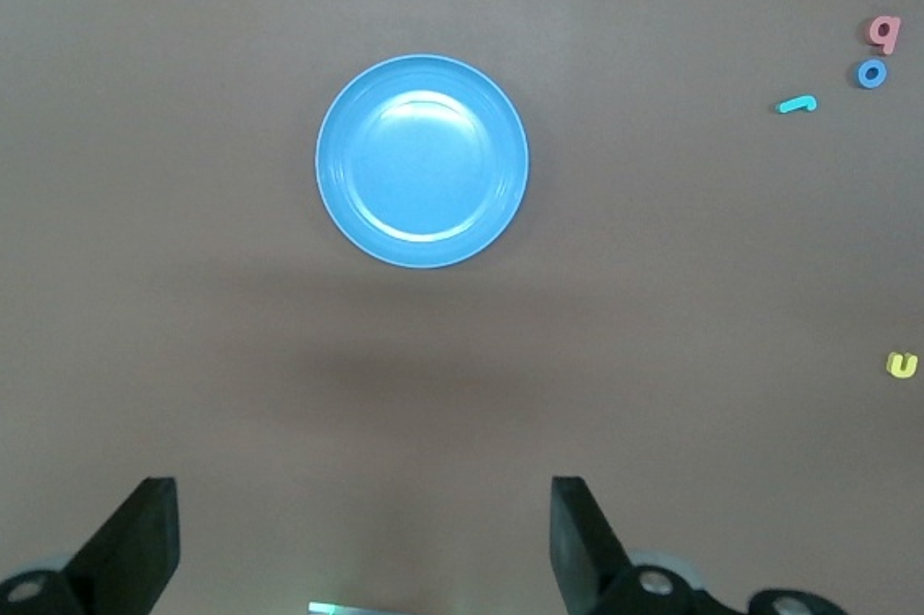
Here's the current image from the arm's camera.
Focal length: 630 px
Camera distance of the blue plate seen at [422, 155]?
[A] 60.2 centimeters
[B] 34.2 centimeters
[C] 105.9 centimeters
[A] 60.2 centimeters
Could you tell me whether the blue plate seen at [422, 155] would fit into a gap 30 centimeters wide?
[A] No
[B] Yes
[B] Yes
